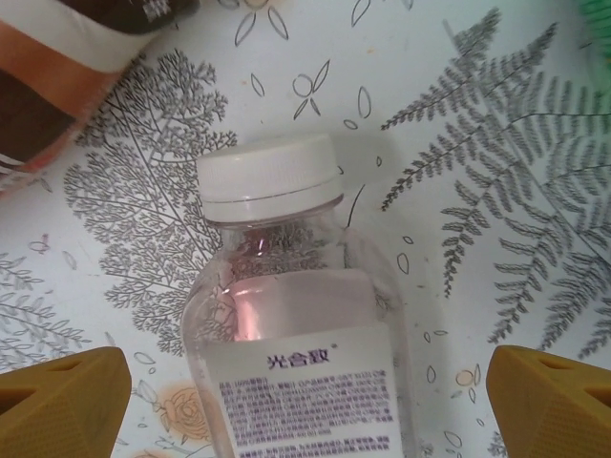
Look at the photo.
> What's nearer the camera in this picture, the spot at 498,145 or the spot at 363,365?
spot at 363,365
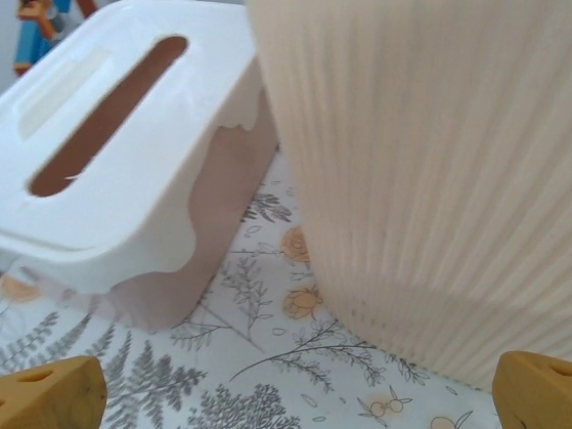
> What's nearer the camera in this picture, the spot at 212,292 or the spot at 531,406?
spot at 531,406
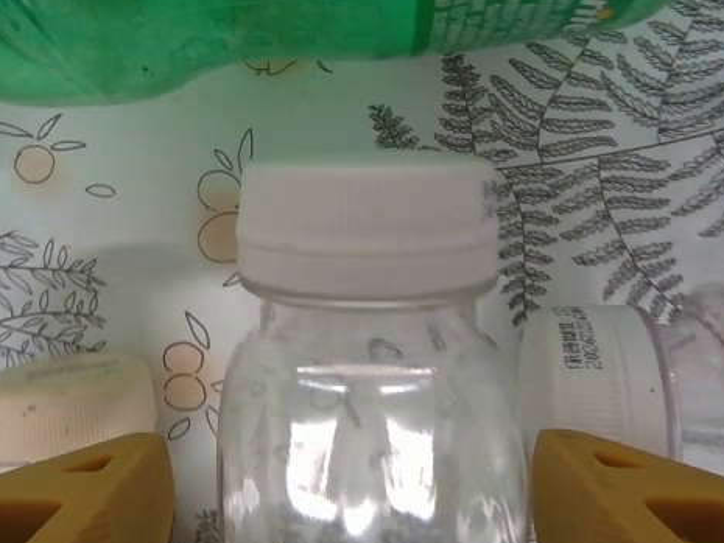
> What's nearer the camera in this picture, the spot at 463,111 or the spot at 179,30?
spot at 179,30
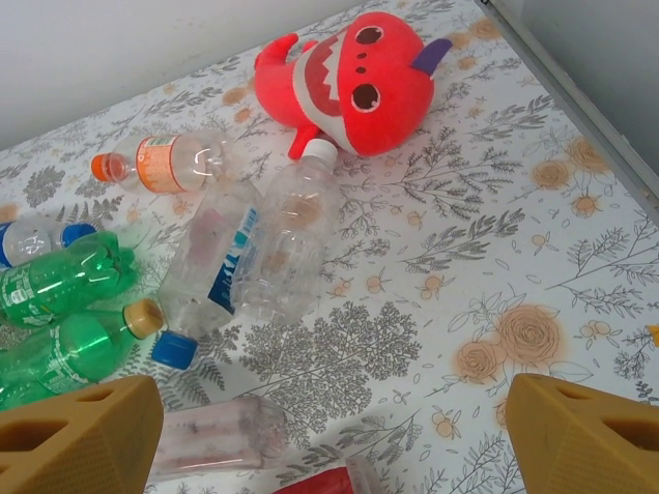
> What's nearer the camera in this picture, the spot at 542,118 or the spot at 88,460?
spot at 88,460
